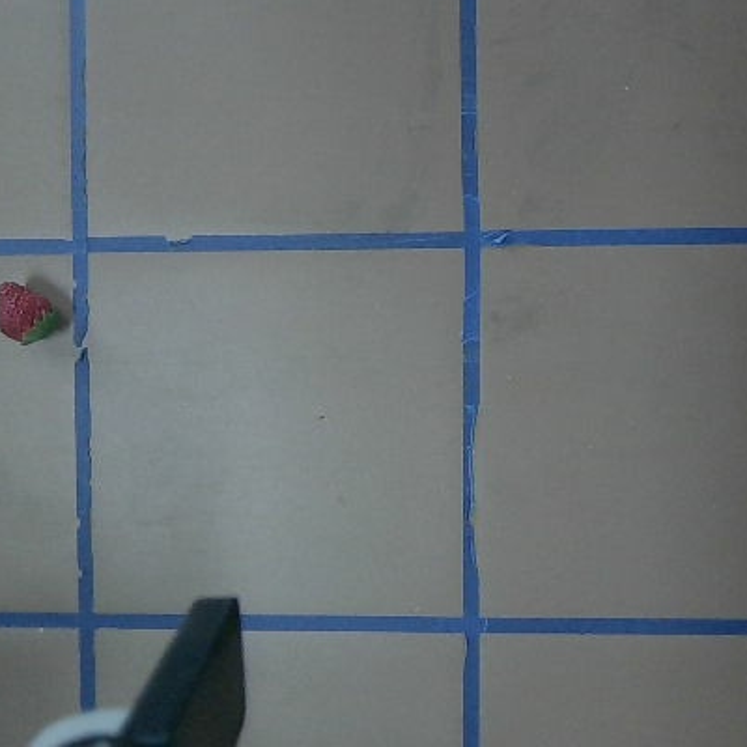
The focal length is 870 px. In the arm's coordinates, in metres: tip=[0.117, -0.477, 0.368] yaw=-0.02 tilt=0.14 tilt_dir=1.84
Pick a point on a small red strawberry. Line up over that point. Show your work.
Small red strawberry: at (27, 318)
Going straight down, the gripper lands at: (486, 413)
Error right in the image ≈ -0.271 m
Error up in the image ≈ 0.064 m
Image right, in the arm's axes = (cos(yaw), sin(yaw)) = (cos(-0.02), sin(-0.02)) = (1.000, -0.020)
Image up, in the arm's axes = (-sin(yaw), cos(yaw)) = (0.020, 1.000)
Move = error right · image right + error up · image up = -0.271 · (1.000, -0.020) + 0.064 · (0.020, 1.000) = (-0.270, 0.069) m
Target = tip + move = (0.117, -0.477) + (-0.270, 0.069) = (-0.153, -0.408) m
Distance to move = √((-0.270)² + 0.069²) = 0.279 m
Already lined up (within 0.02 m)? 0.279 ≥ 0.02, so no
